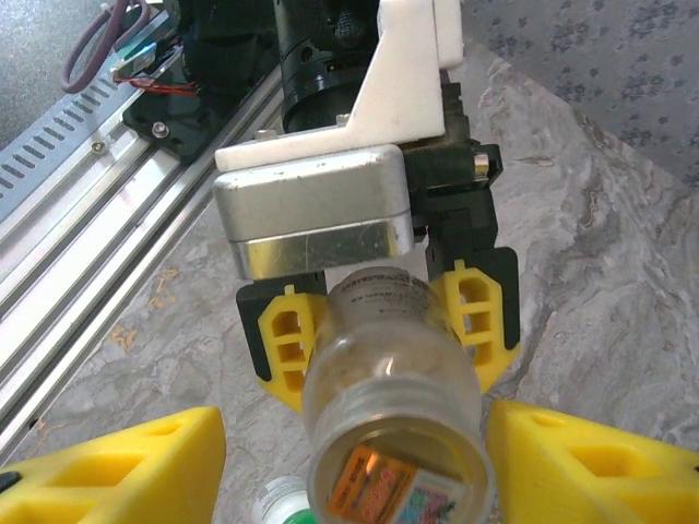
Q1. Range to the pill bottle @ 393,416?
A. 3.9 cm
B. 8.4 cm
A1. B

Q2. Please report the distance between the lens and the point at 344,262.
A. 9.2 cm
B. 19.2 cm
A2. A

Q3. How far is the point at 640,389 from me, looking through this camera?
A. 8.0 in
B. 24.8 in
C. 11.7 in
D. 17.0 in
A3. D

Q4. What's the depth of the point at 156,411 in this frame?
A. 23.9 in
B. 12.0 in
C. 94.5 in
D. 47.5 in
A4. B

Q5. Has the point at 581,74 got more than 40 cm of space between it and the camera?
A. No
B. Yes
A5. B

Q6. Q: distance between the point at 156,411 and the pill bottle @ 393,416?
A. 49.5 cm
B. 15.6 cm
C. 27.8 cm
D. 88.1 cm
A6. C

